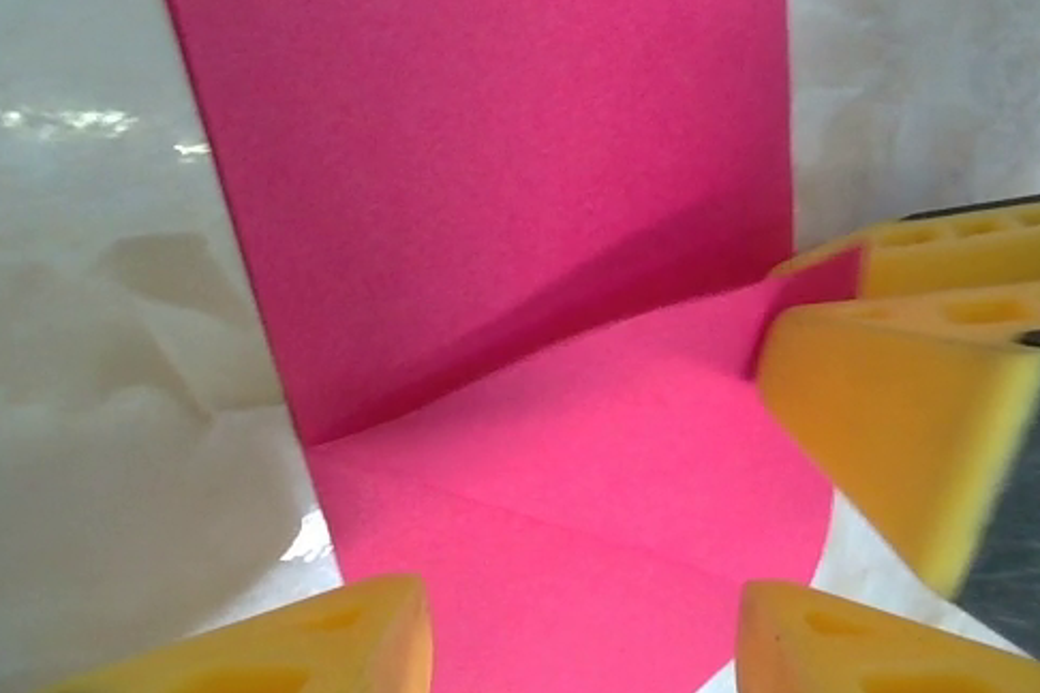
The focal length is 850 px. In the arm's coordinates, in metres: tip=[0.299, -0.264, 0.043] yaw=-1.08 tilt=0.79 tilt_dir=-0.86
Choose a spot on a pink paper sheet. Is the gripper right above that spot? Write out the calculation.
Pink paper sheet: pixel (585, 501)
Spot straight below the gripper: (435, 518)
Offset right in the image ≈ 0.027 m
Offset up in the image ≈ -0.007 m (as if seen from straight overhead; perspective puts the point's pixel above the landing spot)
Image right, in the arm's axes = (cos(yaw), sin(yaw)) = (cos(-1.08), sin(-1.08)) = (0.471, -0.882)
Image up, in the arm's axes = (-sin(yaw), cos(yaw)) = (0.882, 0.471)
Move = offset right × image right + offset up × image up = 0.027 × (0.471, -0.882) + (-0.007) × (0.882, 0.471) = (0.007, -0.027) m
Goal = tip + move = (0.299, -0.264) + (0.007, -0.027) = (0.306, -0.291) m
Distance to move = √(0.007² + (-0.027)²) = 0.028 m
Lined up (within 0.02 m)? 0.028 ≥ 0.02, so no
